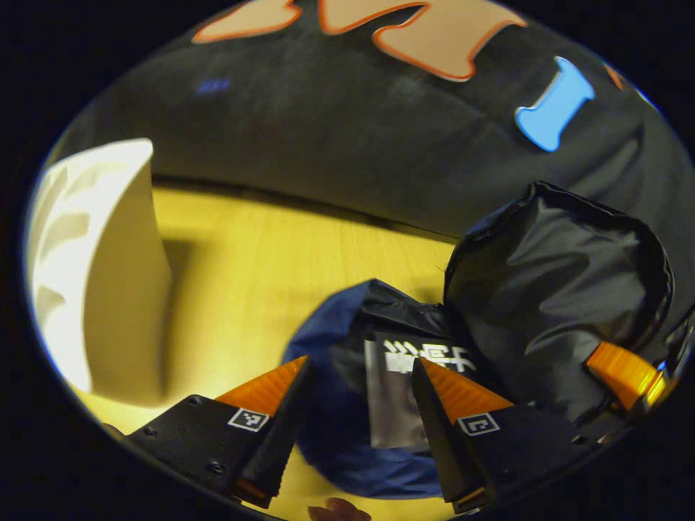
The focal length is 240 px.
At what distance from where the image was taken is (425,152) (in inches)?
11.79

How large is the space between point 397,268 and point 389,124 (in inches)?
10.43

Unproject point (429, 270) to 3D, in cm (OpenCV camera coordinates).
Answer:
(15.8, 2.1, 42.5)

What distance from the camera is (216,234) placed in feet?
0.980

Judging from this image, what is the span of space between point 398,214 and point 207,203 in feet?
1.155

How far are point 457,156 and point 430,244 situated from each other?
234 mm

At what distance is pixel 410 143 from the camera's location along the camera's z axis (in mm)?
285

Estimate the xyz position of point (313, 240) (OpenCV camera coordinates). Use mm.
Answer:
(-54, -36, 368)

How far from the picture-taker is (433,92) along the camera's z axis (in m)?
0.206

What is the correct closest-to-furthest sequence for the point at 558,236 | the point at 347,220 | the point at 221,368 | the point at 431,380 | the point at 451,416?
the point at 451,416 < the point at 431,380 < the point at 558,236 < the point at 221,368 < the point at 347,220

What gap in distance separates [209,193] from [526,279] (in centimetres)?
47.5

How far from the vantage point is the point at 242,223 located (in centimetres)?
33.3

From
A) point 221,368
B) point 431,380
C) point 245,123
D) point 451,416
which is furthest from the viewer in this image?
point 245,123

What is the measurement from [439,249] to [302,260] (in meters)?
0.315

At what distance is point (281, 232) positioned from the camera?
35.3 centimetres

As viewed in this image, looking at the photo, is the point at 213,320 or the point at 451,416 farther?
the point at 213,320

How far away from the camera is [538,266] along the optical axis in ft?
0.500

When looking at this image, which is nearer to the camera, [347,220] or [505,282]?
[505,282]

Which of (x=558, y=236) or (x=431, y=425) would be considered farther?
(x=558, y=236)

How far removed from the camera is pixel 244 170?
1.021 feet

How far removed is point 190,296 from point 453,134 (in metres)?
0.430

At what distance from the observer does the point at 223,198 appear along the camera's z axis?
1.154 ft

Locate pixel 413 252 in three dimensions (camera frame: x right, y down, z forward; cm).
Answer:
(13.0, -1.9, 44.2)
